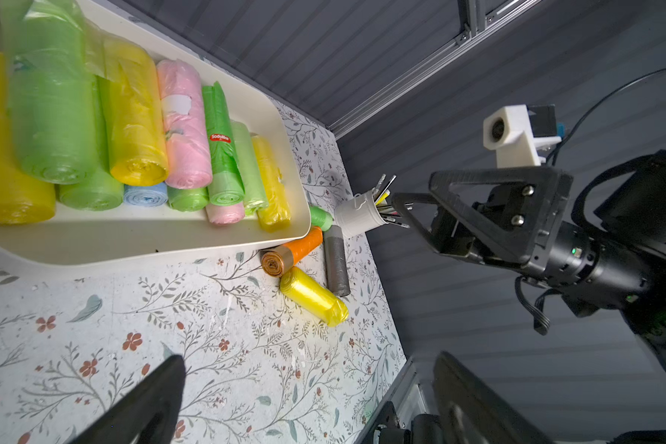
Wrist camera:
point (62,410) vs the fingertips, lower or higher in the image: lower
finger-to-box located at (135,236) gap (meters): 0.270
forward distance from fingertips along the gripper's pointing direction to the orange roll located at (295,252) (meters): 0.295
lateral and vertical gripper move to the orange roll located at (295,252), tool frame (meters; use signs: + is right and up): [-0.020, -0.144]
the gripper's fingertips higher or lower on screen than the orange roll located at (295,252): lower
